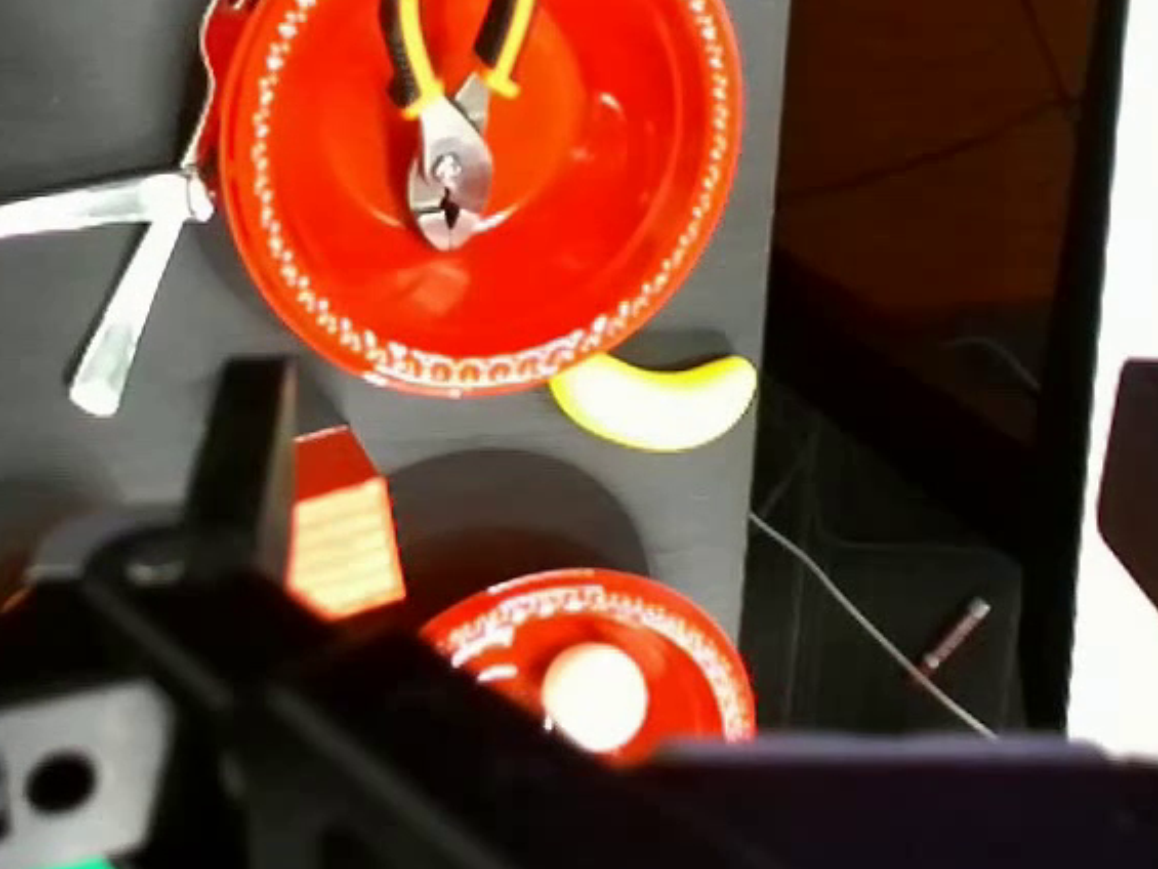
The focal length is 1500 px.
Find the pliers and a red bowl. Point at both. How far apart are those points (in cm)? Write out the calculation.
Pliers: at (447, 177), depth ≈ 51.2 cm
Red bowl: at (466, 320), depth ≈ 52.0 cm
Gap across the image ≈ 5.0 cm
Depth gap = 52.0 − 51.2 = 0.8 cm
Total distance = √(gap across the image² + depth gap²) = √(5.0² + 0.8²) = 5.1 cm
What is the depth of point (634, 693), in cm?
59.7
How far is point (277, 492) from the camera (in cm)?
13.9
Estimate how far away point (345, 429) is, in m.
0.556
